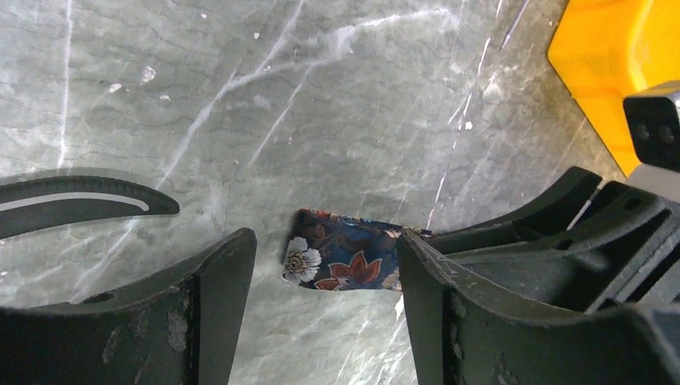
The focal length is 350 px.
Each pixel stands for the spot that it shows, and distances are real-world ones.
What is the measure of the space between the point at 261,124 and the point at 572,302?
173 millimetres

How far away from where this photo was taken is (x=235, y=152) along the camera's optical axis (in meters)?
0.162

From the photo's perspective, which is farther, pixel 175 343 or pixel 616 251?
pixel 616 251

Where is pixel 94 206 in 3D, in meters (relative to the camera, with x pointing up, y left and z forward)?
(-0.004, 0.091, 0.128)

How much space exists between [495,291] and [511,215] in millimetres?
147

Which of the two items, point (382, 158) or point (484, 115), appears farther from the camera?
point (484, 115)

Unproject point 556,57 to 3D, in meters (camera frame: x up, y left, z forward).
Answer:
(0.111, -0.177, 0.278)

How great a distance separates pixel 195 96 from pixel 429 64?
143mm

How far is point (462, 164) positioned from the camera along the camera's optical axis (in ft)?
0.847

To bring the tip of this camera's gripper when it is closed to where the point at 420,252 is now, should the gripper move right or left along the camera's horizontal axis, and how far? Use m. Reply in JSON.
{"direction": "right", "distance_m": 0.033}

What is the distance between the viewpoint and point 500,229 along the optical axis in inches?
7.97

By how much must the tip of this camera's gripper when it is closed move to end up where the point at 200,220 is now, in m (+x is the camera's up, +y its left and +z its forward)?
(0.005, 0.059, 0.011)

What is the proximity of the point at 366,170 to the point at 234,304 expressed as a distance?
11.6cm

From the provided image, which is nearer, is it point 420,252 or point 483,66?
point 420,252

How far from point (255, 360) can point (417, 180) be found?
0.493ft

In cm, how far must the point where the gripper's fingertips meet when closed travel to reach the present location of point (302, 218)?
3.7

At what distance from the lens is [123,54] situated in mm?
130

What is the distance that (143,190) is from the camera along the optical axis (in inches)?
5.43

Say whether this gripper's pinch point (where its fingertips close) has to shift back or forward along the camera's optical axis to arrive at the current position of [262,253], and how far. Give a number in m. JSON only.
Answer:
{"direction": "forward", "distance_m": 0.034}

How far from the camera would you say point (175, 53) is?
139mm

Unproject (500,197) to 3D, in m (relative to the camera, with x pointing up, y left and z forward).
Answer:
(-0.003, -0.140, 0.298)

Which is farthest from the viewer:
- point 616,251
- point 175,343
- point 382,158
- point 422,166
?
point 422,166

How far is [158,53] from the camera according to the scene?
13.6cm

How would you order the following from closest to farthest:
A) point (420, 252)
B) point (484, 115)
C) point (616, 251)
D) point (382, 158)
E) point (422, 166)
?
1. point (420, 252)
2. point (616, 251)
3. point (382, 158)
4. point (422, 166)
5. point (484, 115)

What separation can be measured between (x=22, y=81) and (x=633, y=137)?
11.42 inches

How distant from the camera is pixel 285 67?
6.54 inches

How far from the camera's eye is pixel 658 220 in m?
0.149
